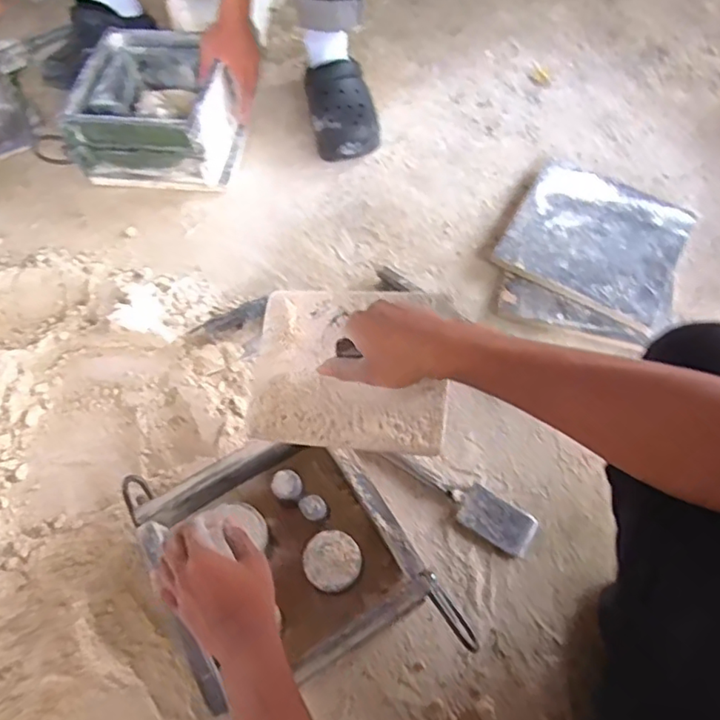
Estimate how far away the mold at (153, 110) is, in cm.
96.0
